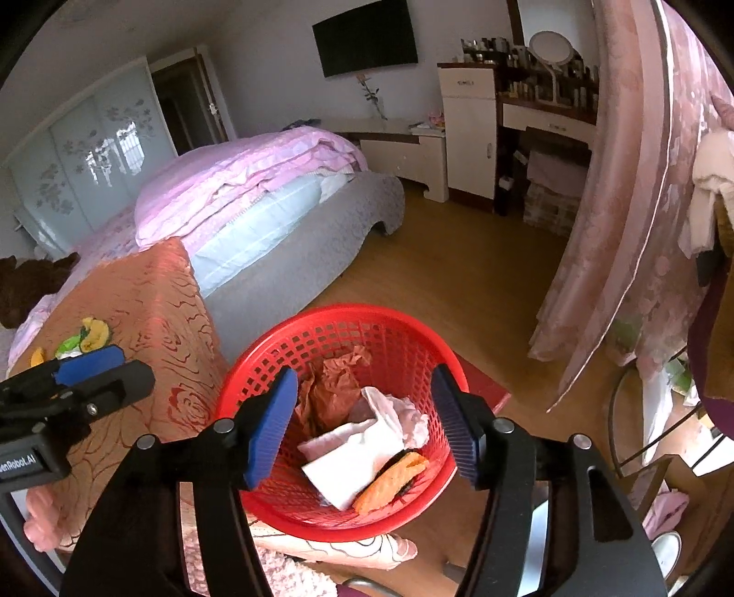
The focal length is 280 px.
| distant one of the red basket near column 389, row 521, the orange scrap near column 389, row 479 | The orange scrap. |
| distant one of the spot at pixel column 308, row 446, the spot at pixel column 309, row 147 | The spot at pixel column 309, row 147. |
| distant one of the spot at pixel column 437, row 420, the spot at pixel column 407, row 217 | The spot at pixel column 407, row 217. |
